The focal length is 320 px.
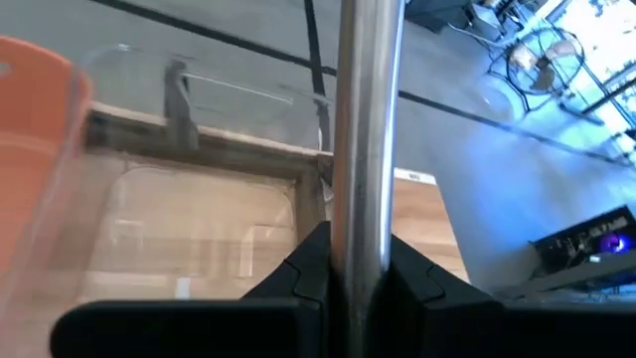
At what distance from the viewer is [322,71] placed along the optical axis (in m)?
1.93

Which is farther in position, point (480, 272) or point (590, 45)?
point (590, 45)

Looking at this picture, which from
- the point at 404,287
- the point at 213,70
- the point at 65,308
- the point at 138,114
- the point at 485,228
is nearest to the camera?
the point at 404,287

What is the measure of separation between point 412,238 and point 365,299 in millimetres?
286

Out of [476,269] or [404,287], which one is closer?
[404,287]

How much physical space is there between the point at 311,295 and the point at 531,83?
3.62m

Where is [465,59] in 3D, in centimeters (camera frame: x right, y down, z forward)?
(136.5, -112.4, 299.1)

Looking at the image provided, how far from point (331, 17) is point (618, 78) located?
296.3 cm

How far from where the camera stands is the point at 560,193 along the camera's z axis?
7.724ft

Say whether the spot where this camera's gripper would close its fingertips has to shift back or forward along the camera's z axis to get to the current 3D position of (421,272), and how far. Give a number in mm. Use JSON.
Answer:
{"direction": "back", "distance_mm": 41}

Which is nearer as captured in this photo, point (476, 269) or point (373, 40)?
point (373, 40)

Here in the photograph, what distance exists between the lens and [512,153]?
2.38 meters

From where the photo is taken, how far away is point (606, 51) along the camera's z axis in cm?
322.1

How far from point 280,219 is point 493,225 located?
185.6 centimetres

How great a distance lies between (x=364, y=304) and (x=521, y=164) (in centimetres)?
270.1

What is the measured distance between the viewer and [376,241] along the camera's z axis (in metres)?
0.07

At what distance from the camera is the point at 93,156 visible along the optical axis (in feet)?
0.80

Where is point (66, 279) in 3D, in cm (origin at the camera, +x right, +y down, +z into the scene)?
(-15.7, 6.2, 19.9)

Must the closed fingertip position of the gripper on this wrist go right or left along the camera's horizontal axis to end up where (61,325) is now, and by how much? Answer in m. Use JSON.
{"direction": "left", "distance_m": 0.039}

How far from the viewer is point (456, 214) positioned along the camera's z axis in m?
1.74

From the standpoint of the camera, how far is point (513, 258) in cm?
174.4

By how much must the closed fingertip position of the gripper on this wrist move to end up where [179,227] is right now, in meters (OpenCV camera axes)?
(-0.117, 0.017, 0.137)

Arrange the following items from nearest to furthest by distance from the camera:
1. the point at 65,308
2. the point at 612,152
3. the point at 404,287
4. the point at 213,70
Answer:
the point at 404,287 < the point at 65,308 < the point at 213,70 < the point at 612,152

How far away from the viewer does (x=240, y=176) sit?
295mm

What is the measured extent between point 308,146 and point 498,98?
118.12 inches

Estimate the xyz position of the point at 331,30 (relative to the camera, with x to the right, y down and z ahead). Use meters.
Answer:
(0.090, -1.042, 2.245)

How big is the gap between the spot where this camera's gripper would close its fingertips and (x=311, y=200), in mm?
193
